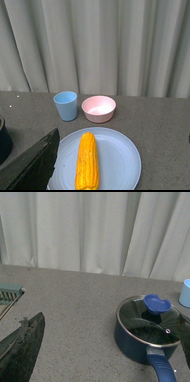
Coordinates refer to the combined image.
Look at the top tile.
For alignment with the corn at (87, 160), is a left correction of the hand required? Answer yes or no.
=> Yes.
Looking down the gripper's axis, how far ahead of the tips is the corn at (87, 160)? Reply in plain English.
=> For the fingertips to be even with the corn at (87, 160), the arm must advance 0.156 m.
